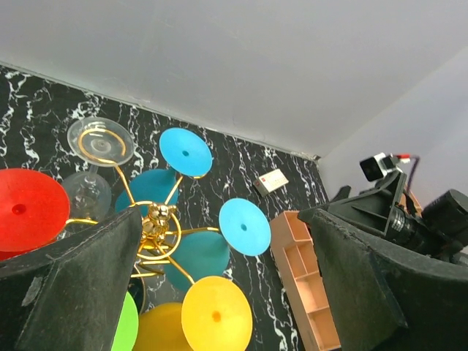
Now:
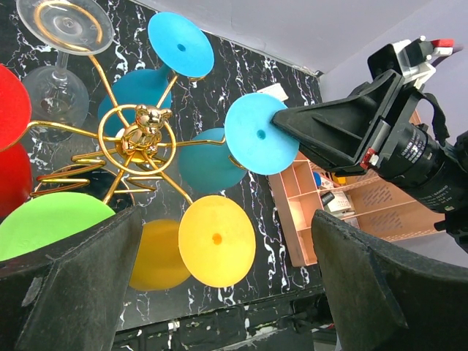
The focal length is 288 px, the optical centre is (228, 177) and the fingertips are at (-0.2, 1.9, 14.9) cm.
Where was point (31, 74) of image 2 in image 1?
[68, 179]
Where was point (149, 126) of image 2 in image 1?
[159, 219]
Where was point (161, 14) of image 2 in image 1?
[170, 130]
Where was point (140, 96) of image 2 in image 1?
[152, 193]
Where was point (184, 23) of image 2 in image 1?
[188, 135]
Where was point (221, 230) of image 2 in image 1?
[220, 308]
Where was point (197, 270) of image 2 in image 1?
[199, 346]
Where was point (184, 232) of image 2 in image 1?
[187, 310]
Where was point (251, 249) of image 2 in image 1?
[249, 327]
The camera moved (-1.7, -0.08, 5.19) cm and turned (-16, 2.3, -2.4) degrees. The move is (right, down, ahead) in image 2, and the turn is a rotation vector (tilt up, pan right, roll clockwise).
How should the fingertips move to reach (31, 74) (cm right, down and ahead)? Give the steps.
In image 1: (68, 179)
Lens distortion: small
With the camera's turn undone = (68, 179) rotated by (16, -2.3, 2.4) degrees = (47, 88)
Disparity in x = 47 - 31 = 16 px
Pixels from centre = 47 - 228 = -181 px
Depth = (focal length * move right - pixels from centre * move ahead) / disparity = (288 * (-1.7) - (-181) * 5.19) / 16 = (-489.6 - (-939.39)) / 16 = 449.79 / 16 = 28.1 cm
Right of the camera ~ -19.6 cm
Down from the camera ~ -10.2 cm
Offset = (right, down, depth) - fingertips = (-19.6, -10.2, 28.1) - (-0.2, 1.9, 14.9) = (-19.4, -12.1, 13.2) cm
Between the fingers? no
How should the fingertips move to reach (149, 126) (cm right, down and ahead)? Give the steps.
In image 1: (159, 219)
Lens distortion: small
With the camera's turn undone = (159, 219) rotated by (16, -2.3, 2.4) degrees = (147, 135)
Disparity in y = 135 - 126 = 9 px, too small to triangulate
Depth by eye ~ 21.5 cm
Right of the camera = (x - centre x) * depth / focal length = (149 - 228) * 21.5 / 288 = -5.9 cm
Down from the camera = (y - centre y) * depth / focal length = (126 - 177) * 21.5 / 288 = -3.8 cm
Offset = (right, down, depth) - fingertips = (-5.9, -3.8, 21.5) - (-0.2, 1.9, 14.9) = (-5.7, -5.7, 6.6) cm
Between the fingers? no
